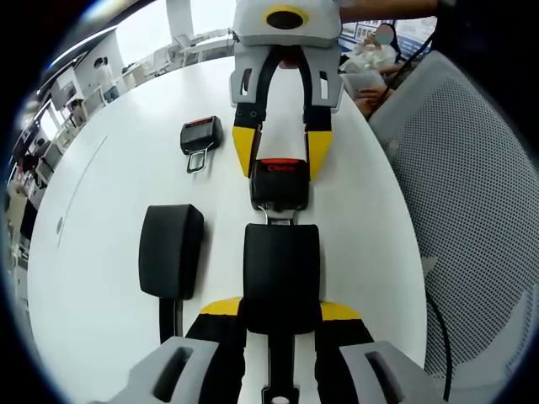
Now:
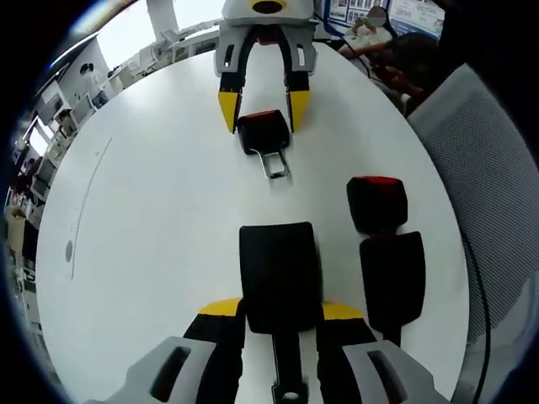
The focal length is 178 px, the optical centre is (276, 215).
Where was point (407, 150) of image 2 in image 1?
[347, 154]
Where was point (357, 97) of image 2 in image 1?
hidden
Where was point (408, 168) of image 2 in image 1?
[341, 172]
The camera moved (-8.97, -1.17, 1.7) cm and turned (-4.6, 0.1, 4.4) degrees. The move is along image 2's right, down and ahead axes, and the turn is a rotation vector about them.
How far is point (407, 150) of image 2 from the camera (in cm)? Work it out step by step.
Match in image 1: (347, 154)
Lens distortion: too large to triangulate
Depth by eye ≈ 17.3 cm
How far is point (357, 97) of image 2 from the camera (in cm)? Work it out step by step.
Match in image 1: hidden, so can't triangulate
Depth by eye ≈ 21.1 cm
